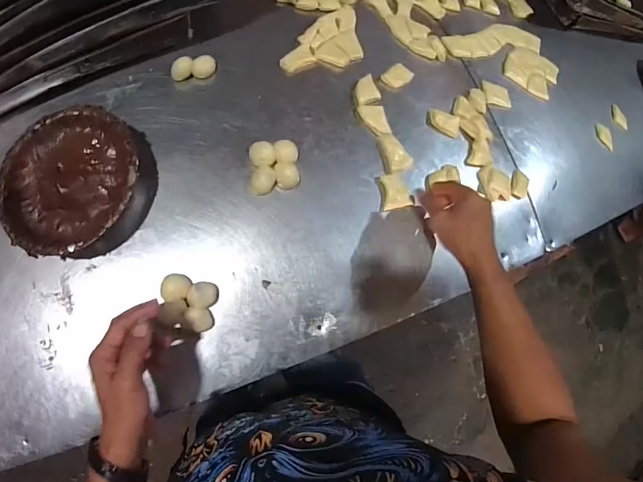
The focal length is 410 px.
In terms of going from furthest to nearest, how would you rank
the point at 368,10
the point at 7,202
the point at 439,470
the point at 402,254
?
1. the point at 368,10
2. the point at 402,254
3. the point at 7,202
4. the point at 439,470

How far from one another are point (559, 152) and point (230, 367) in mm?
637

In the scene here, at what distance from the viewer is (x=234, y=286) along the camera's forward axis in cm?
46.7

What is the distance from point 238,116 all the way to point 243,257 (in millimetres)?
188

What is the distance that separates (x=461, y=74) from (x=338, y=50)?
8.12 inches

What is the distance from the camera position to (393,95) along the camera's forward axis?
0.558 metres

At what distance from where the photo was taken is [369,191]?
52.7 cm

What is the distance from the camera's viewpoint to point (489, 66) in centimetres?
62.2

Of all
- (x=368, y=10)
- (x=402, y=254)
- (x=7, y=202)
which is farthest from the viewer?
(x=368, y=10)

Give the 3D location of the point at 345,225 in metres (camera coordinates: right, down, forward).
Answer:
(0.030, -0.020, 0.514)

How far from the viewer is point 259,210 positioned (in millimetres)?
497

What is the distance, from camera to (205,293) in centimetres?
43.9

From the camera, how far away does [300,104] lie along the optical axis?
533mm

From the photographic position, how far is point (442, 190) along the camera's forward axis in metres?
0.486

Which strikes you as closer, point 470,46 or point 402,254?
point 402,254

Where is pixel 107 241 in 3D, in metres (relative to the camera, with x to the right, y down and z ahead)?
(-0.261, -0.006, 0.450)

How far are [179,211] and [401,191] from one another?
28.0 cm

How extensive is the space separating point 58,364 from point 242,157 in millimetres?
346

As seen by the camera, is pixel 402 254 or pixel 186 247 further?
pixel 402 254

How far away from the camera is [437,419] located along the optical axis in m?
1.286

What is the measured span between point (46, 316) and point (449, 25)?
0.757 meters

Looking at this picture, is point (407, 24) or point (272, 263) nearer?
point (272, 263)

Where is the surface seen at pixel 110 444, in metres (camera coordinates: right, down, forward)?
(-0.183, 0.169, 0.283)
